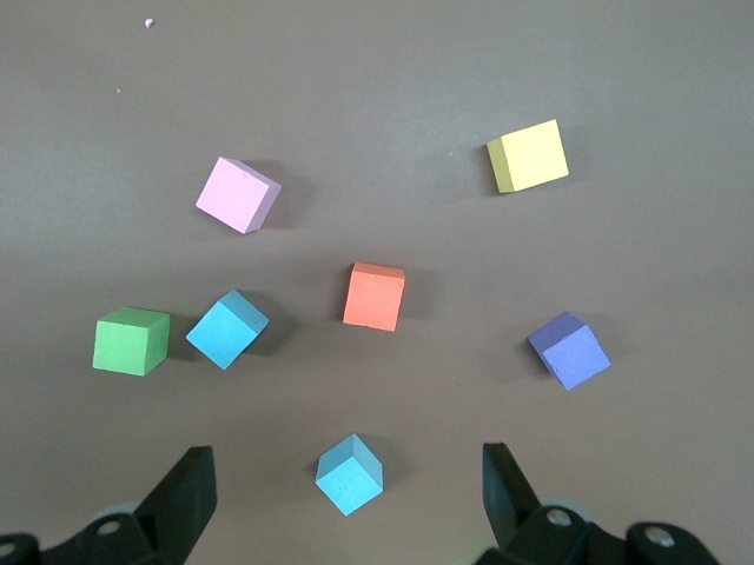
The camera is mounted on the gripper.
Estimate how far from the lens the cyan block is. 56.1 cm
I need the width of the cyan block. 8.0 cm
